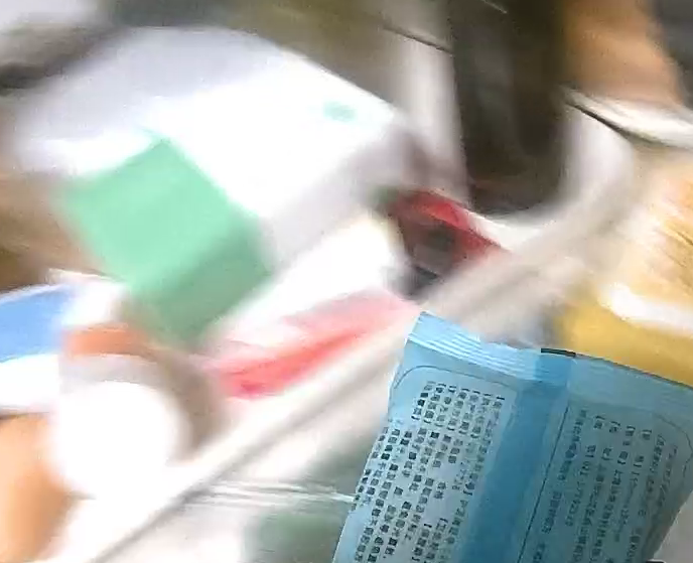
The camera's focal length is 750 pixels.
So which is further, the point at 33,405 or the point at 408,514?
[a] the point at 33,405 [b] the point at 408,514
=> a
Please verify whether the lens is less than 30 cm from the blue soft pack located at 526,543.
[a] No [b] Yes
=> b
Compute the depth of the point at 281,162 in camera coordinates.
[a] 88.6 cm [b] 31.5 cm [c] 52.8 cm
=> b
What's the depth of the point at 232,347 in this frame?
[a] 19.0 cm [b] 34.0 cm
=> b
The blue soft pack located at 526,543 is how far from the point at 618,238?
[a] 19.5 cm [b] 32.4 cm
=> a
Quick sanity check: the point at 39,114 more than 70 cm out from the camera?
[a] No [b] Yes
=> a
Estimate the real-world distance between the point at 281,162 and the point at 232,347.
[a] 8.7 cm [b] 4.0 cm
=> a
dist the point at 588,418 to the point at 33,405?
[a] 46.7 cm [b] 27.1 cm
=> b
